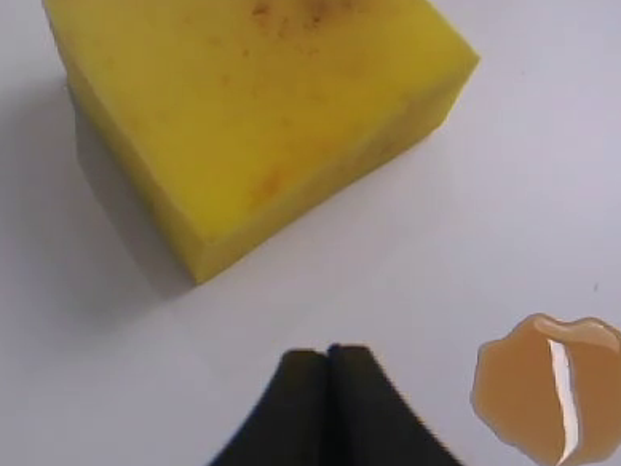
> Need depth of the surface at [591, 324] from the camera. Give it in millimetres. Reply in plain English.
From the lens, the surface at [591, 324] is about 326 mm away.
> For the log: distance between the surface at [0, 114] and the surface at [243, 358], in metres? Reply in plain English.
Taking depth into account, the surface at [0, 114] and the surface at [243, 358] are 0.137 m apart.
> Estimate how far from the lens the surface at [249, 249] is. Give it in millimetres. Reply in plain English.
From where the picture was taken, the surface at [249, 249] is about 307 mm away.
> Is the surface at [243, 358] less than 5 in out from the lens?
nope
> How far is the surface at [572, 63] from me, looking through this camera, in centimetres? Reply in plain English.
The distance between the lens and the surface at [572, 63] is 36.4 cm.
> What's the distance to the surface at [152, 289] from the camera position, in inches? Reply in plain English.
Measured from the camera, the surface at [152, 289] is 11.9 in away.
